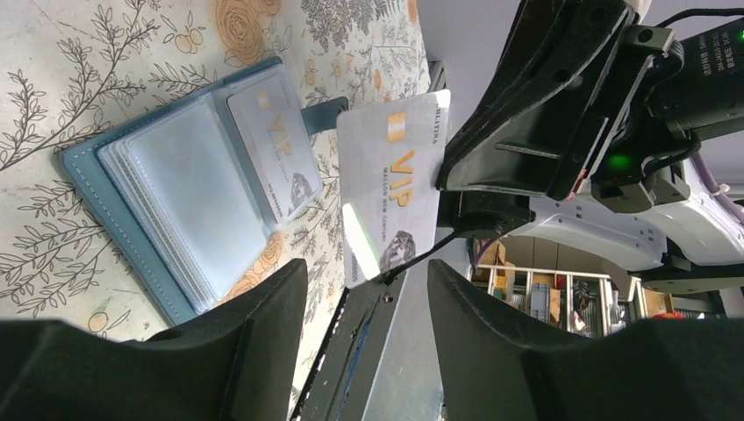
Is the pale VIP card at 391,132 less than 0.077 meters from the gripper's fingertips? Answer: Yes.
